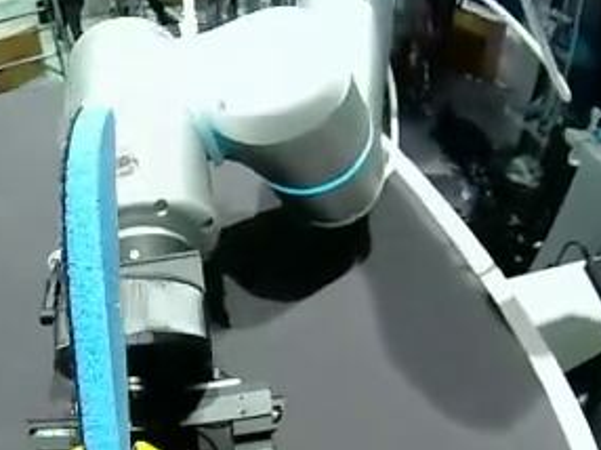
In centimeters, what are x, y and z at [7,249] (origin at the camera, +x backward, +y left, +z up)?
(-36.7, 28.3, -1.9)

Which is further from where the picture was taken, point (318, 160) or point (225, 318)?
point (225, 318)

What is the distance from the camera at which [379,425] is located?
11.66 inches

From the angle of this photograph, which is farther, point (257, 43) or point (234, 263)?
point (234, 263)

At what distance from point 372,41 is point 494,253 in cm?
145.9

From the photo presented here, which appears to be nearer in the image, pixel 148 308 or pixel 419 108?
pixel 148 308

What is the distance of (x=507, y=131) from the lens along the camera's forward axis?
2383 millimetres

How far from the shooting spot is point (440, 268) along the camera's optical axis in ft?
1.447

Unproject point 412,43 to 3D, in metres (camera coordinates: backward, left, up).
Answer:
(-2.540, -0.766, 1.095)

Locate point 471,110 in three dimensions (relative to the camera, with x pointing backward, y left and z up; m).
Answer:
(-2.507, -1.081, 0.688)

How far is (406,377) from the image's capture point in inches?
13.08

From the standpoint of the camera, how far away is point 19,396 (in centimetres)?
25.4

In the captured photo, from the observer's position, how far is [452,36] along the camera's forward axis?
2974mm

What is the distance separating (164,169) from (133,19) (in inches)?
5.94

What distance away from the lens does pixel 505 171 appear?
6.838ft

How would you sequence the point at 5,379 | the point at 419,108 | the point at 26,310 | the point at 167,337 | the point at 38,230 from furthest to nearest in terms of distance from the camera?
the point at 419,108
the point at 38,230
the point at 26,310
the point at 5,379
the point at 167,337

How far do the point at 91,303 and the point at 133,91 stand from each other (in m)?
0.223

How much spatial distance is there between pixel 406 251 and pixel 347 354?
5.90 inches

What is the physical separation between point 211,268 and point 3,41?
2704mm

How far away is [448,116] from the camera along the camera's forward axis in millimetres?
2491

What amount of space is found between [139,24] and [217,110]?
11.0cm

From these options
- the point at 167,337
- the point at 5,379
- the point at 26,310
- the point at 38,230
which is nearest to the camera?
the point at 167,337

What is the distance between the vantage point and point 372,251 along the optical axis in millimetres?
441
